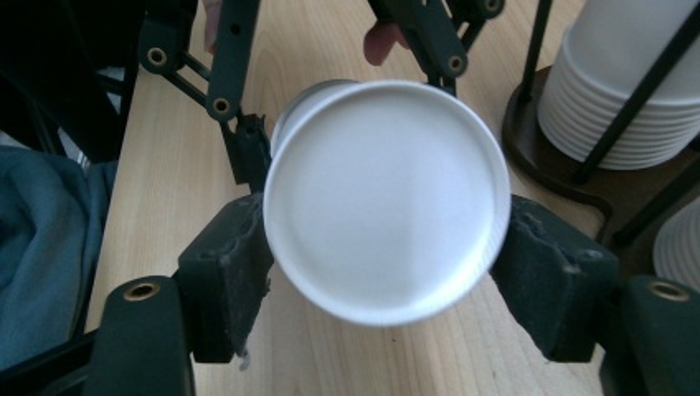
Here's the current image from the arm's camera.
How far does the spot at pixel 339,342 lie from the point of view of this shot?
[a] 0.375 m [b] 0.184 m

[b]

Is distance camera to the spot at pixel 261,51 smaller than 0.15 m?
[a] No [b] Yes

[a]

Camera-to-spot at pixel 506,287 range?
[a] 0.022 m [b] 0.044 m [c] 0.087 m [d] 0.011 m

[c]

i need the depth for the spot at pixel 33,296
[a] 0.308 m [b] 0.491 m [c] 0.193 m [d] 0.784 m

[c]

